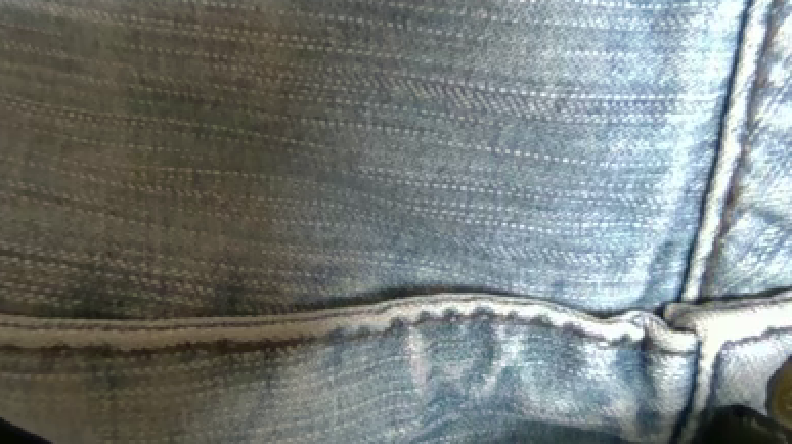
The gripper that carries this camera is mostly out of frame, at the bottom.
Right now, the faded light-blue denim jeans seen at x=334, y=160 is 4.1 centimeters from the gripper tips.
